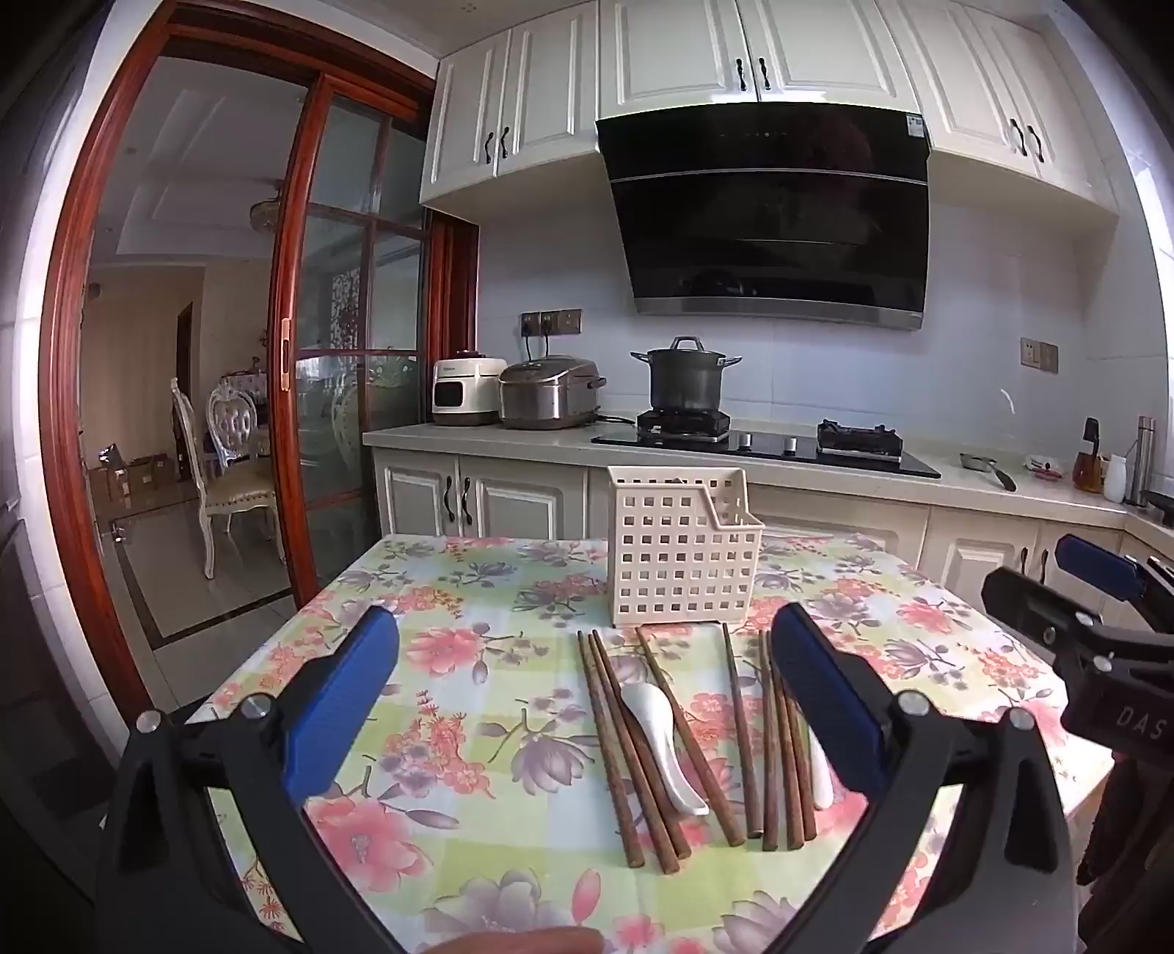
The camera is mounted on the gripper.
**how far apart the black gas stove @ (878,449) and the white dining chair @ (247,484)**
roughly 2.885 m

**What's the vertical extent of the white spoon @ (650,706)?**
roughly 0.019 m

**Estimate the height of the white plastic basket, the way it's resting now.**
roughly 0.150 m

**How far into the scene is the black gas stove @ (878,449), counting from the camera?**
roughly 0.904 m

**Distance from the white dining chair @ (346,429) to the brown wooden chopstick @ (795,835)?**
roughly 1.636 m

